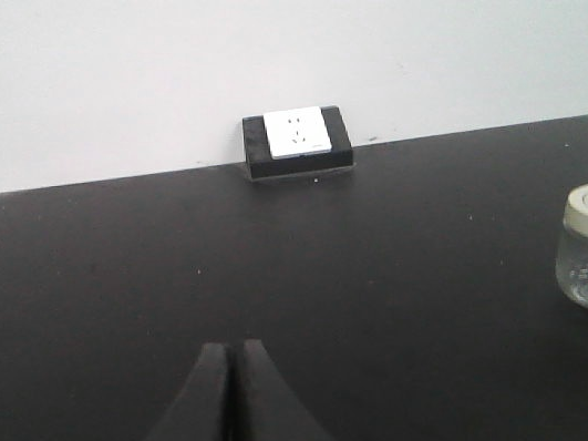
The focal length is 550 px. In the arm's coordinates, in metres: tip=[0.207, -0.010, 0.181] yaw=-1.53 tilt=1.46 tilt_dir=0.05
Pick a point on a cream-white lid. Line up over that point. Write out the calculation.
Cream-white lid: pixel (581, 204)
Spot straight below the gripper: below the picture
Error right in the picture ~ 0.249 m
Error up in the picture ~ 0.265 m
Picture right, in the arm's axes = (cos(yaw), sin(yaw)) = (cos(-1.53), sin(-1.53)) = (0.041, -0.999)
Picture up, in the arm's axes = (-sin(yaw), cos(yaw)) = (0.999, 0.041)
Move = error right * picture right + error up * picture up = 0.249 * (0.041, -0.999) + 0.265 * (0.999, 0.041) = (0.275, -0.238) m
Target = tip + move = (0.207, -0.010) + (0.275, -0.238) = (0.482, -0.248) m
Length of the move = sqrt(0.275**2 + (-0.238)**2) = 0.364 m
Lined up before moving (within 0.02 m)? 0.364 >= 0.02, so no
